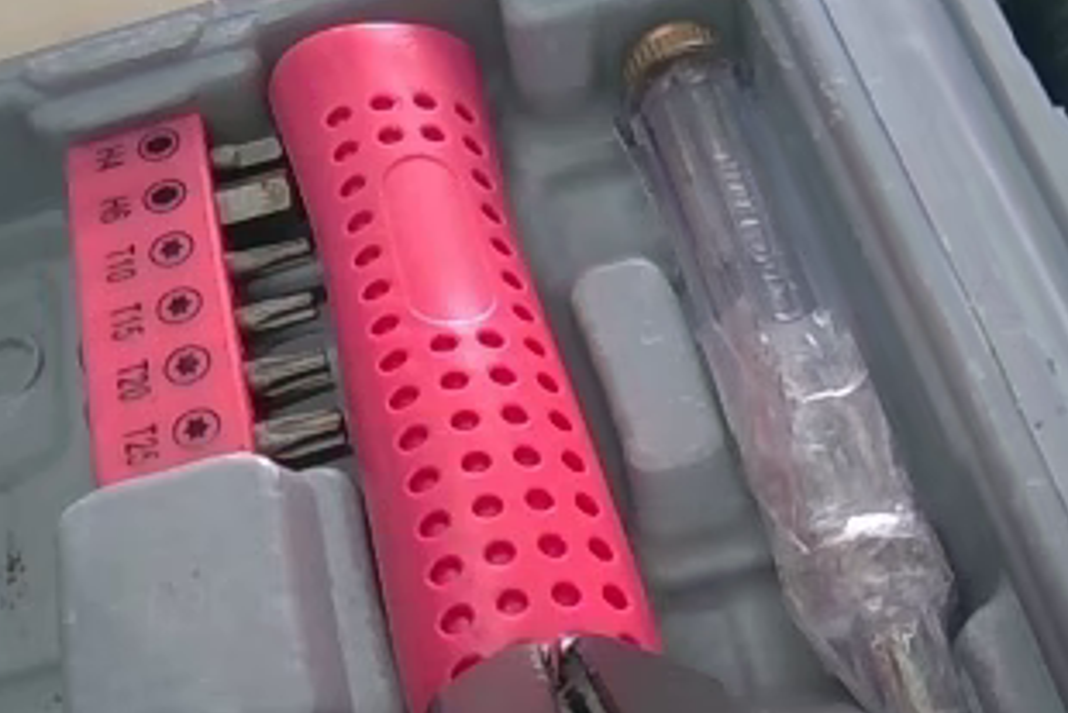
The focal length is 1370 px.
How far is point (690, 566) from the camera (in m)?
0.126
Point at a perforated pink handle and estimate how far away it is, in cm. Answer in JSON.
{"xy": [501, 539], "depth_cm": 12.0}
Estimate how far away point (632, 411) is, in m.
0.131
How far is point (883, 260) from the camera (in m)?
0.128
